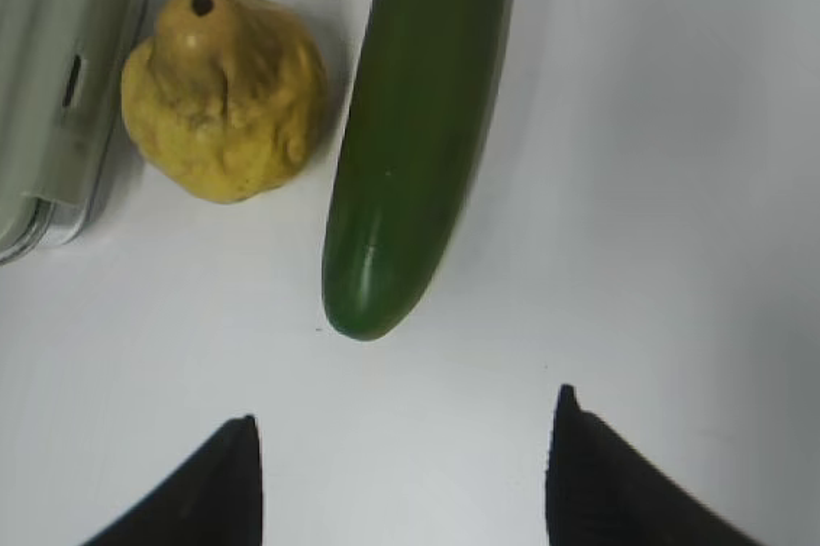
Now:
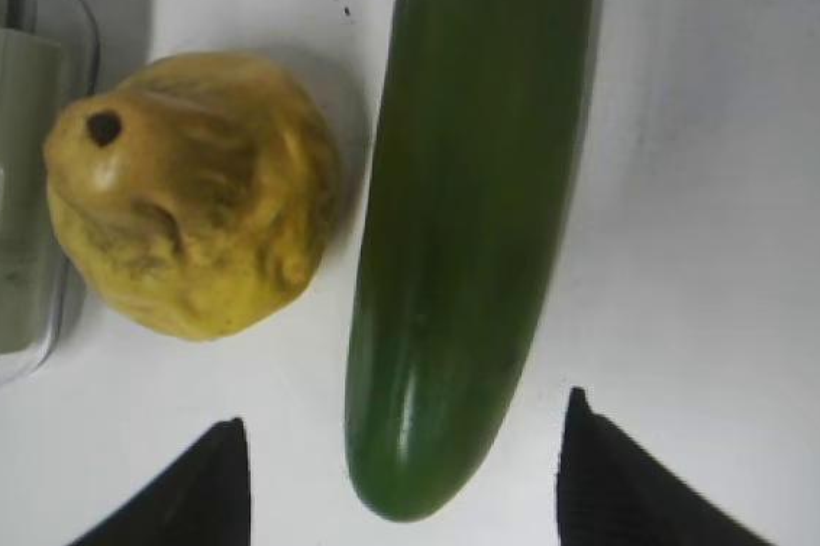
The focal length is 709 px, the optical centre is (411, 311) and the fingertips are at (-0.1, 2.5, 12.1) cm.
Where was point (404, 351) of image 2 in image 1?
[373, 197]
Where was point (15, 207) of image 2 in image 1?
[89, 93]
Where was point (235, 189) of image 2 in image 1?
[267, 74]
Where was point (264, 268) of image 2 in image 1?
[277, 140]
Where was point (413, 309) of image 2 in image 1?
[382, 169]
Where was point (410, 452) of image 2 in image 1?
[372, 279]
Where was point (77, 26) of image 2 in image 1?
out of view
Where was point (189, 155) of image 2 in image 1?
[248, 35]
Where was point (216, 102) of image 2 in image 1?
[262, 14]
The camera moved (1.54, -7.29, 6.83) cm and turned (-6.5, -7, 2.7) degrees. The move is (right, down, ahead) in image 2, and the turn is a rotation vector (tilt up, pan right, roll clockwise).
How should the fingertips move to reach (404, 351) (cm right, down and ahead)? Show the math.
In image 1: (373, 197)
Lens distortion: small
Without the rotation = (373, 197) rotated by (6.5, 7, -2.7) degrees = (453, 112)
Parallax in y = 112 - 351 = -239 px
Pixels from centre = 112 - 311 = -199 px
Depth = (focal length * move down - pixels from centre * move ahead) / parallax = (709 * (-7.29) - (-199) * 6.83) / (-239) = (-5168.61 - (-1359.17)) / (-239) = -3809.44 / (-239) = 15.9 cm
Right of the camera = (x - centre x) * depth / focal length = (404 - 411) * 15.9 / 709 = -0.2 cm
Down from the camera = (y - centre y) * depth / focal length = (351 - 311) * 15.9 / 709 = 0.9 cm
Offset = (right, down, depth) - fingertips = (-0.2, 0.9, 15.9) - (-0.1, 2.5, 12.1) = (-0.1, -1.6, 3.8) cm
Between the fingers? no
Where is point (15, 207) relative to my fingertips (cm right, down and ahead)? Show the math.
In image 1: (89, 93)
Lens distortion: small
Without the rotation = (89, 93) rotated by (6.5, 7, -2.7) degrees = (166, 28)
Parallax in y = 28 - 207 = -179 px
Pixels from centre = 28 - 311 = -283 px
Depth = (focal length * move down - pixels from centre * move ahead) / parallax = (709 * (-7.29) - (-283) * 6.83) / (-179) = (-5168.61 - (-1932.89)) / (-179) = -3235.72 / (-179) = 18.1 cm
Right of the camera = (x - centre x) * depth / focal length = (15 - 411) * 18.1 / 709 = -10.1 cm
Down from the camera = (y - centre y) * depth / focal length = (207 - 311) * 18.1 / 709 = -2.7 cm
Offset = (right, down, depth) - fingertips = (-10.1, -2.7, 18.1) - (-0.1, 2.5, 12.1) = (-10.0, -5.2, 6.0) cm
Between the fingers? no
